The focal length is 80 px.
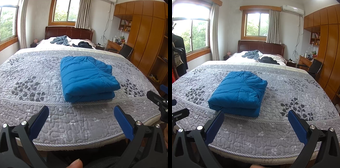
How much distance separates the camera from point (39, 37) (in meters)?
2.309

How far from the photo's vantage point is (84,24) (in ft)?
7.530

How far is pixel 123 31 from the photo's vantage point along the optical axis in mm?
2446

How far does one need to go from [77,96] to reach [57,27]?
2.968 meters

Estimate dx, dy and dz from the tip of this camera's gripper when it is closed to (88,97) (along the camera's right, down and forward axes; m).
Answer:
(0.024, 0.014, 0.173)

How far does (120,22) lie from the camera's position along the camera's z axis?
2.329m

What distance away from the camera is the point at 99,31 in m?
2.595

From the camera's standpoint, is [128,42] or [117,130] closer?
[117,130]

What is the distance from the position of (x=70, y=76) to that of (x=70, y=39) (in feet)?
8.338

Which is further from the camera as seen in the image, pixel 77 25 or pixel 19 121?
pixel 77 25

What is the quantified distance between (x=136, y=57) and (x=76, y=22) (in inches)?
89.03

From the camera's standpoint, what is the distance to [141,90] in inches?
18.61

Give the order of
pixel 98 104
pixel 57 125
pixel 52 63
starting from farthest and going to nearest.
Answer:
pixel 52 63 > pixel 98 104 > pixel 57 125

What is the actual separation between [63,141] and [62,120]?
7.6cm

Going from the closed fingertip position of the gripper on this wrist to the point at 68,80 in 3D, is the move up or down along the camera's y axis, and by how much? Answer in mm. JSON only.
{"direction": "up", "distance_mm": 48}

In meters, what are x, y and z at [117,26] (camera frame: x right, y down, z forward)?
(1.417, -2.398, 2.462)

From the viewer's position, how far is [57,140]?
7.54 inches

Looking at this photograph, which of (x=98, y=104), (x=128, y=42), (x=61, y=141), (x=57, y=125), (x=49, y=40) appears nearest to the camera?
(x=61, y=141)

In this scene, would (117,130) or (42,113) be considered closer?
(42,113)

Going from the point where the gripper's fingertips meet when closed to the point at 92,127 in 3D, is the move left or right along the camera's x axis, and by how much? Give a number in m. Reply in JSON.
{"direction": "right", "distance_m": 0.037}

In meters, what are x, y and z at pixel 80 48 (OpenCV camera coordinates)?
(-0.038, -0.417, 0.880)

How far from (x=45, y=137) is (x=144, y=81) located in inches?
32.25

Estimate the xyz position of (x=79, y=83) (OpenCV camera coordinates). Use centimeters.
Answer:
(-1.7, -0.3, 27.7)

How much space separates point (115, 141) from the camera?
0.228 m

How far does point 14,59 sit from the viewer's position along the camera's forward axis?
493mm

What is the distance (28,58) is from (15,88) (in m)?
0.376

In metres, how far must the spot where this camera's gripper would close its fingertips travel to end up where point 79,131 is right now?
0.157
